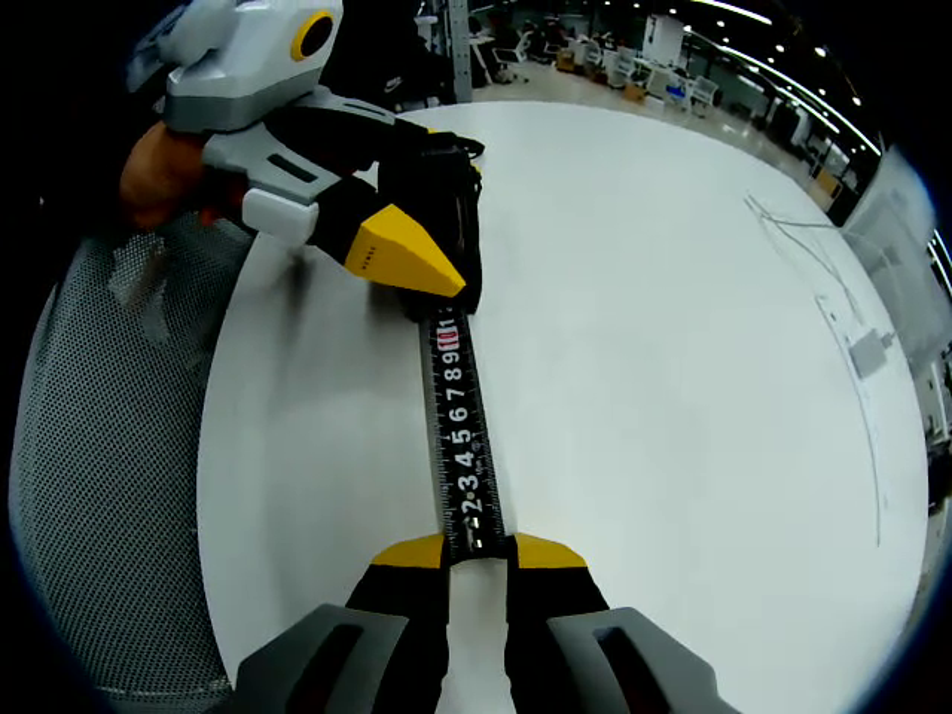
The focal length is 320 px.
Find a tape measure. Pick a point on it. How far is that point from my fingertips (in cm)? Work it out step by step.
Where the fingertips would meet: at (488, 522), depth ~ 12.5 cm
Tape measure: at (473, 528), depth ~ 10.6 cm
Forward = object depth - fingertip depth = 10.6 - 12.5 = -1.9 cm
Right of the fingertips ~ -0.6 cm
Down from the fingertips ~ -0.7 cm
Total distance = sqrt(forward**2 + right**2 + down**2) = sqrt((-1.9)**2 + (-0.6)**2 + (-0.7)**2) = 2.1 cm
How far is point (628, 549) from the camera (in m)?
0.117
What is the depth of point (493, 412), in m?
0.148
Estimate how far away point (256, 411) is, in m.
0.152
